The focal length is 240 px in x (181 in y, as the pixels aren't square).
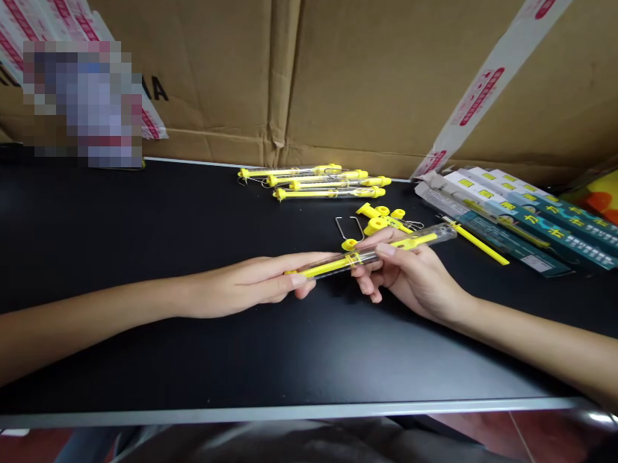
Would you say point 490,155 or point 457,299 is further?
point 490,155

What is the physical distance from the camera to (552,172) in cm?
45.5

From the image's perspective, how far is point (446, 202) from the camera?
386 millimetres

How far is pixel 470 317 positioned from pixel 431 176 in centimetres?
26.9

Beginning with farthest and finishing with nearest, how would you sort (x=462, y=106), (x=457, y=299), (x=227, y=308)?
(x=462, y=106) → (x=457, y=299) → (x=227, y=308)

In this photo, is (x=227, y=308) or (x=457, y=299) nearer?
(x=227, y=308)

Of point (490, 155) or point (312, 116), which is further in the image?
point (490, 155)

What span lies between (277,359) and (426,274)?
0.199m

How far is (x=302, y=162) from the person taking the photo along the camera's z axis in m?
0.401

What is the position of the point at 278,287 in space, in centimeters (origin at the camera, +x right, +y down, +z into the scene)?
(-2.4, 5.9, 19.5)

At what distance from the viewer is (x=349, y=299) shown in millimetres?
263

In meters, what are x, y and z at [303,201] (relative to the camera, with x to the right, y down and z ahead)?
(-0.008, -0.059, 0.360)

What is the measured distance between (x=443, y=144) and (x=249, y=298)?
406mm

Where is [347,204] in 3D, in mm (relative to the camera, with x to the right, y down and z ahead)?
(58, -55, 377)

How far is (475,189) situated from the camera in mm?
343

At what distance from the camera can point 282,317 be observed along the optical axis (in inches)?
10.24

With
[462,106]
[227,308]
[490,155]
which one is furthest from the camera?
[490,155]

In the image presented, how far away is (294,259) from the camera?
220mm

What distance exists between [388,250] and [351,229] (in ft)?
0.404

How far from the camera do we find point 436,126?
0.358 metres

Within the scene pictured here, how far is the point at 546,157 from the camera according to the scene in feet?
1.377

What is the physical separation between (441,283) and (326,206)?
203 millimetres

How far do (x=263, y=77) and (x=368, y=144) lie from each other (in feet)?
0.618
